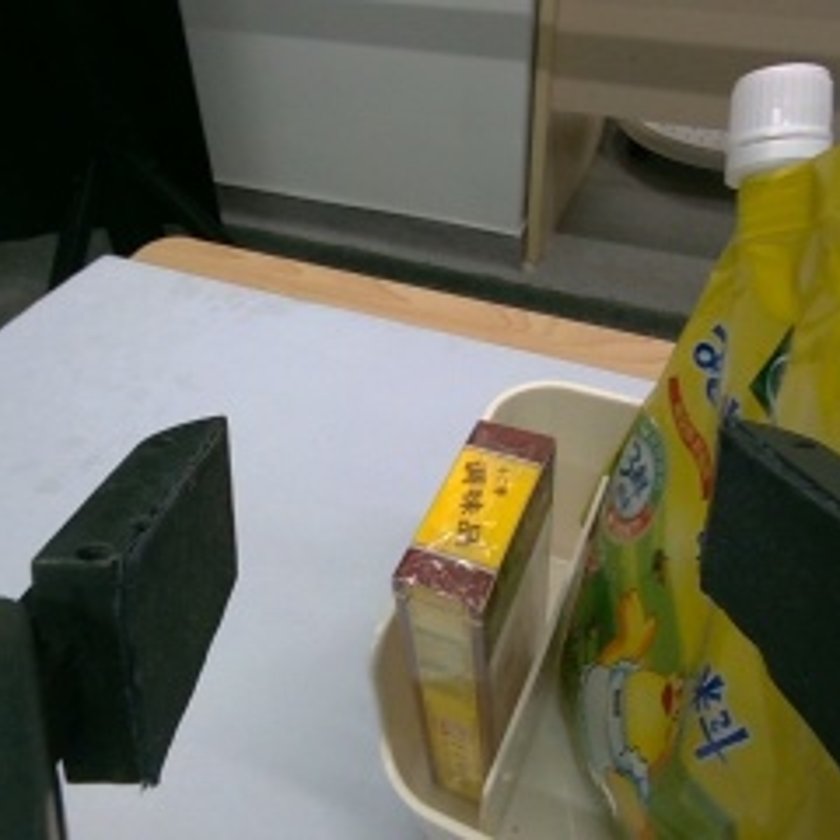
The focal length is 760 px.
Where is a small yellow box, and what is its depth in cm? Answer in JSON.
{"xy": [470, 582], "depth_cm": 18.0}
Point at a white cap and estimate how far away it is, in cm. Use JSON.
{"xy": [778, 134], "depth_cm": 16.1}
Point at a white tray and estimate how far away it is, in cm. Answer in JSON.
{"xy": [544, 803], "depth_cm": 25.5}
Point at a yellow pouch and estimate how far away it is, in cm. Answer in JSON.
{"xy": [806, 355], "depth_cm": 14.2}
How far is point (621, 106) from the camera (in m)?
1.299
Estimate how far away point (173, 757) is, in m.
0.277
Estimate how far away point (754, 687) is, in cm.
14.6
